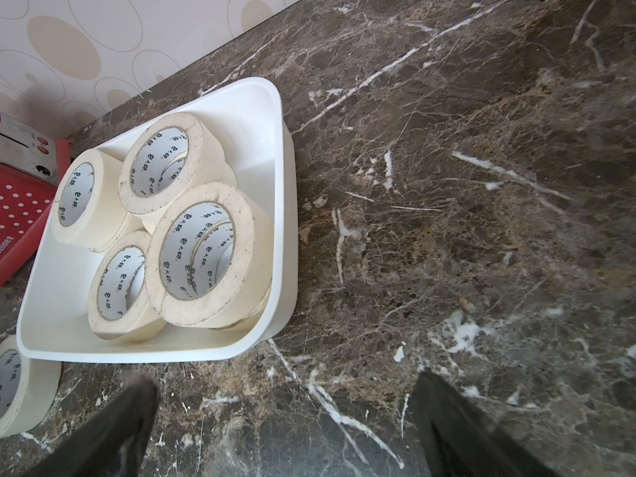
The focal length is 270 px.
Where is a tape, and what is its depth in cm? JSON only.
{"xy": [211, 245], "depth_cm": 27.8}
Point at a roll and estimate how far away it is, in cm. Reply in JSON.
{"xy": [15, 418], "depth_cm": 32.7}
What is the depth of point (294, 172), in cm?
25.2
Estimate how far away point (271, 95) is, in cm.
24.9
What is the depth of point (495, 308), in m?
0.191
